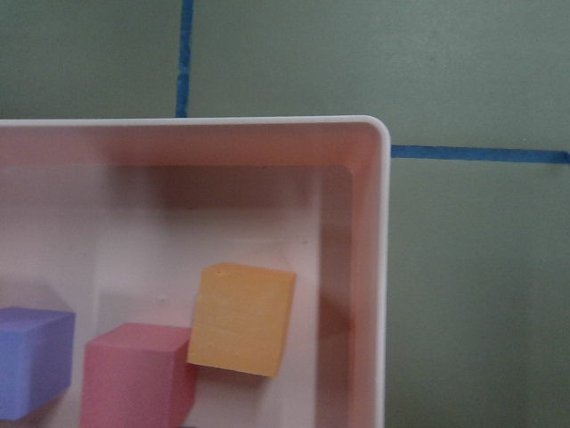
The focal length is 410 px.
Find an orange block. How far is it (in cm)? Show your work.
Position in the image: (242, 309)
Edge pixels: (195, 310), (286, 325)
Apparent size = sqrt((286 - 195)^2 + (325 - 310)^2) = 92 px
Physical size ≈ 6.2 cm
Distance = focal length * physical size / apparent size = 410 * 6.2 / 92 = 27.6 cm
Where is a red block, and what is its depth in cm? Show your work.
Position in the image: (139, 379)
Edge pixels: (84, 375), (195, 375)
Apparent size = 195 - 84 = 111 px
Physical size ≈ 7.9 cm
Distance = focal length * physical size / apparent size = 410 * 7.9 / 111 = 29.2 cm
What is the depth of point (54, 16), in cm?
36.0
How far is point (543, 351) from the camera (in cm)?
31.6
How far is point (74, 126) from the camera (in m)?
0.24
